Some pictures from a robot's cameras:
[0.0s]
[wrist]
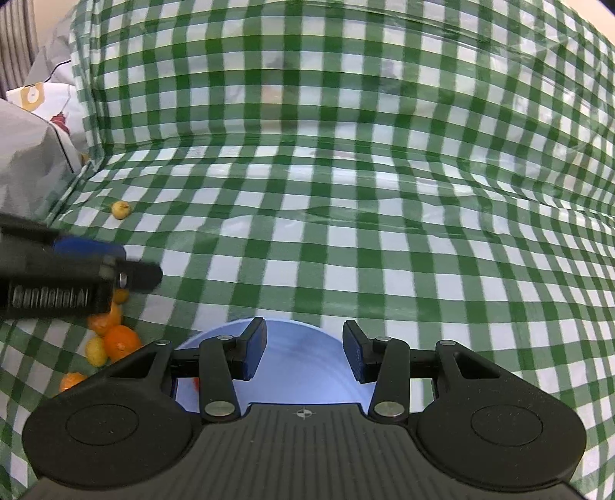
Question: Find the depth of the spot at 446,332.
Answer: Its depth is about 23.6 centimetres.

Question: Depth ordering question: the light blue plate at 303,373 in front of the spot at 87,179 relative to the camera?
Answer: yes

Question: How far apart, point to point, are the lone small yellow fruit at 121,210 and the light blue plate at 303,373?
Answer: About 31.6 centimetres, straight-line.

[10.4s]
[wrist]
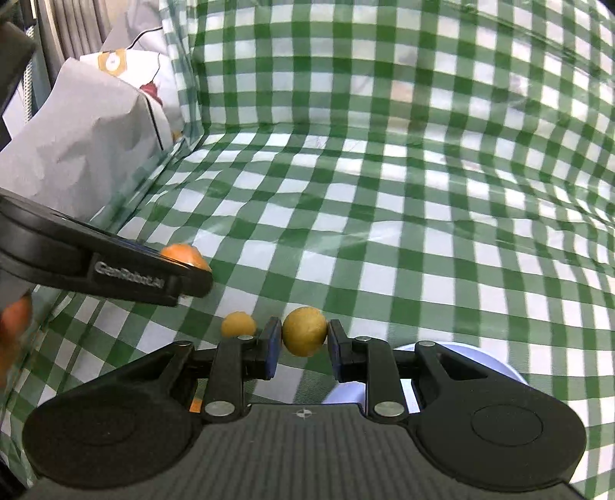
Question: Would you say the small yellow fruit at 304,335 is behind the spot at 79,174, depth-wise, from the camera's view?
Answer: no

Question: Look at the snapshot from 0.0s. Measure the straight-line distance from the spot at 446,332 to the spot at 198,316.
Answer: Approximately 23.2 centimetres.

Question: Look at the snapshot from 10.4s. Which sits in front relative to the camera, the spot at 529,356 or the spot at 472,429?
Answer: The spot at 472,429.

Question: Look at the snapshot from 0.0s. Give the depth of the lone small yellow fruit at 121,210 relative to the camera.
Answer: I'd estimate 31.8 centimetres.

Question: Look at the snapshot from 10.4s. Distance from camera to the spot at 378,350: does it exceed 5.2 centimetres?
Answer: yes

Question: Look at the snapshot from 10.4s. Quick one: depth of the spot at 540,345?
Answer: Somewhere near 18.3 centimetres.

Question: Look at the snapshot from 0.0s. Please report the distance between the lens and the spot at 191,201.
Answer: Roughly 35.2 centimetres.

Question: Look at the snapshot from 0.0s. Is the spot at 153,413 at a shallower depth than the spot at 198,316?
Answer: yes

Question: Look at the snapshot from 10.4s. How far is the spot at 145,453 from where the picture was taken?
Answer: Around 3.6 centimetres.

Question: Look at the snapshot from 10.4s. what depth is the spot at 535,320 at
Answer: Around 19.6 centimetres.

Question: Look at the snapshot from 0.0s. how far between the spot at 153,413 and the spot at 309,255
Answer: 24.9 centimetres or so.

